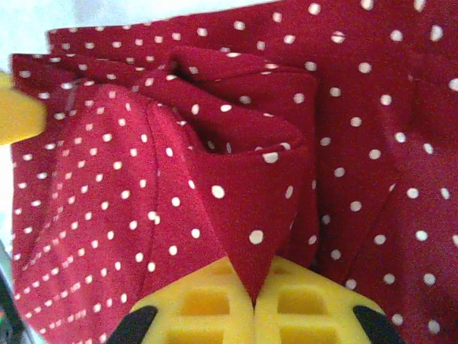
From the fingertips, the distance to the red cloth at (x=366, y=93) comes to 0.067 metres.
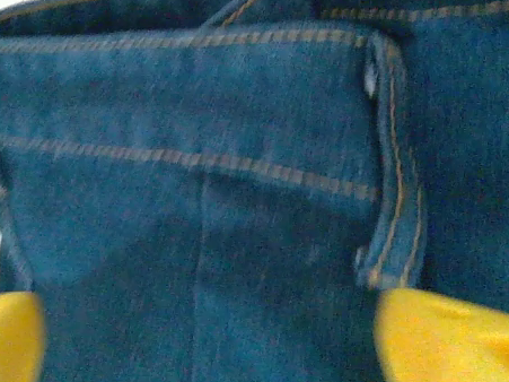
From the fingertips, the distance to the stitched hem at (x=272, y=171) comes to 0.044 metres.
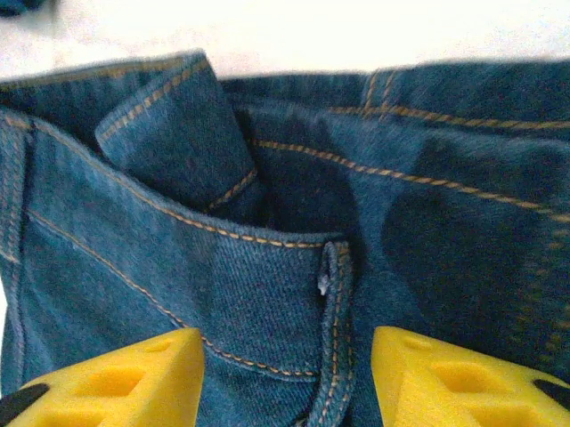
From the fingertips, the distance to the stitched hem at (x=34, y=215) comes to 0.127 metres.
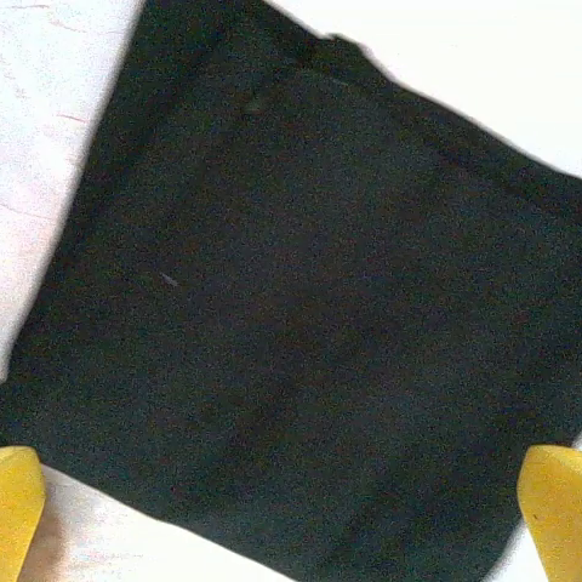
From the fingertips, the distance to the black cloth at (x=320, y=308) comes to 0.090 metres.
